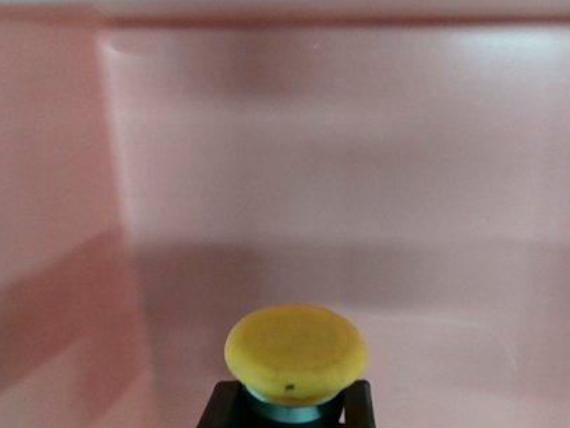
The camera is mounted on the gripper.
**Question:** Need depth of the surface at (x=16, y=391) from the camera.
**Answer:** Maybe 21.0 centimetres.

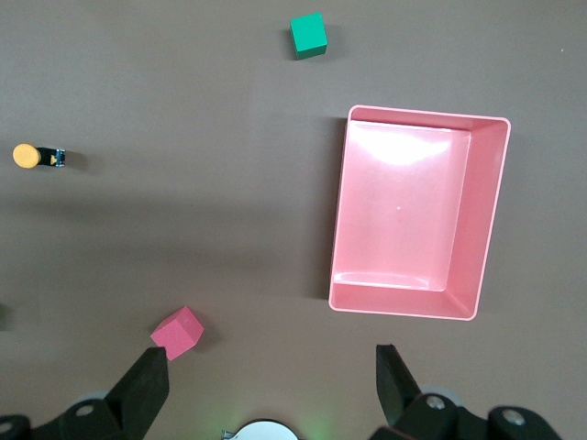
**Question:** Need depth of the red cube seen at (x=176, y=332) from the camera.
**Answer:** Maybe 62.8 centimetres.

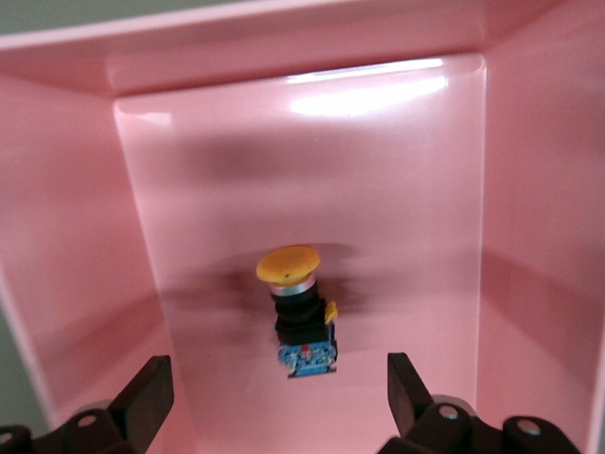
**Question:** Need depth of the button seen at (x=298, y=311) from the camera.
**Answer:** Maybe 22.9 centimetres.

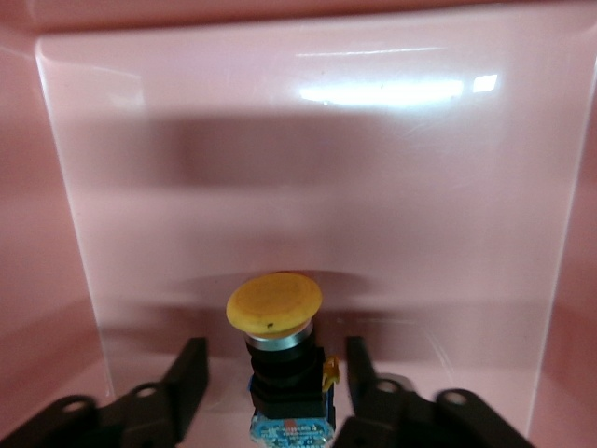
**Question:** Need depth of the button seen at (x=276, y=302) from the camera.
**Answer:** Maybe 15.0 centimetres.

